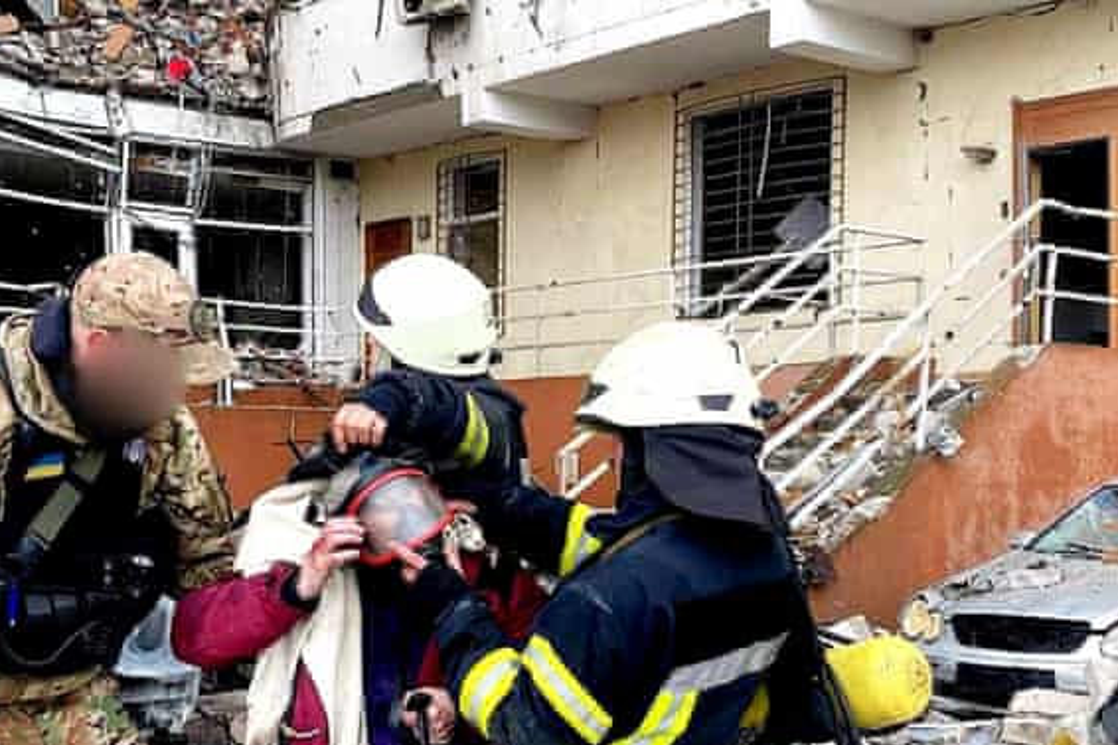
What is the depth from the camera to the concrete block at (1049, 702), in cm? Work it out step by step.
Edges: (1009, 701), (1091, 707)
True span across the view ~ 37.7 cm
Span in the image = sqrt((1091 - 1009)**2 + (707 - 701)**2) = 82 px
Focal length ~ 1570 px
Depth = focal length * true span / span in the image = 1570 * 37.7 / 82 = 721.8 cm
